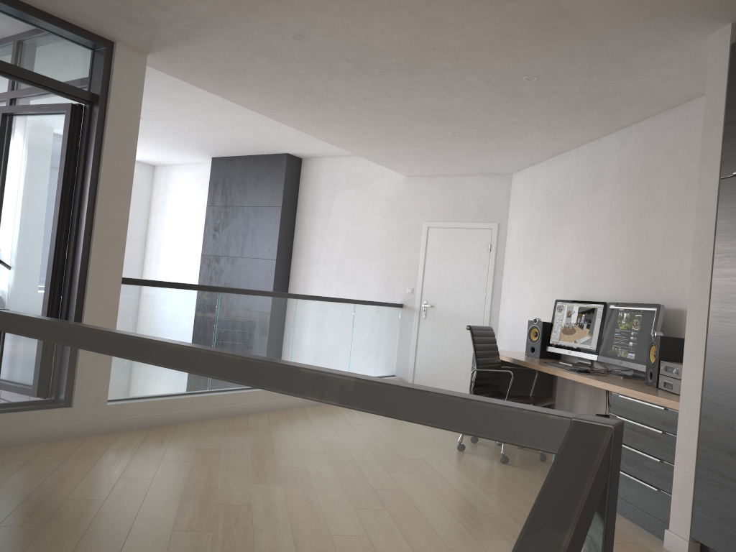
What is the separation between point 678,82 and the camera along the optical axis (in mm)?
4076

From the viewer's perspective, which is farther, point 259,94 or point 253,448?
point 259,94

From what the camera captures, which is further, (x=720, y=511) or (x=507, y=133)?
(x=507, y=133)

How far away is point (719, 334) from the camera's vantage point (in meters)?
3.09

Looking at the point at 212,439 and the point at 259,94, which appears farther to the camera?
the point at 259,94

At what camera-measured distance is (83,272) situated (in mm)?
4293

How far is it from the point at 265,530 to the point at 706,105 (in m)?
3.26

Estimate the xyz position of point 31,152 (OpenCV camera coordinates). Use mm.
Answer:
(-2381, -878, 4516)

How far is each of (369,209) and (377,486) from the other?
7430mm

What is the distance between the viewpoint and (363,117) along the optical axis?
5.59m

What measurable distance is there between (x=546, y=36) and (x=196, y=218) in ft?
24.7

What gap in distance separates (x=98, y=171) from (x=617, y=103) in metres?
3.67

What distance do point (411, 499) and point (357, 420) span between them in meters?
0.15

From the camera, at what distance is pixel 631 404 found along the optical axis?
371 centimetres

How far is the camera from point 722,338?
3.07 meters

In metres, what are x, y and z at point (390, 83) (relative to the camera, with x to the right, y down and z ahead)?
(0.17, -1.40, 4.65)

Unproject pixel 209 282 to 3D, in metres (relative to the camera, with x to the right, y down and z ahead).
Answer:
(-2.33, 0.10, 9.39)

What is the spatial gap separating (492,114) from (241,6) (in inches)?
91.0

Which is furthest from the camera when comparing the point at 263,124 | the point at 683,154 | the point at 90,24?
the point at 263,124

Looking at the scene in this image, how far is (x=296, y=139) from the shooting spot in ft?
26.0

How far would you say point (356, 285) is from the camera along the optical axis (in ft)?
27.3

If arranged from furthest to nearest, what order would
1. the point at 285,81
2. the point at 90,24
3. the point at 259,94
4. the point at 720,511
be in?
the point at 259,94
the point at 285,81
the point at 90,24
the point at 720,511

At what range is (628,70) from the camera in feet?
13.0
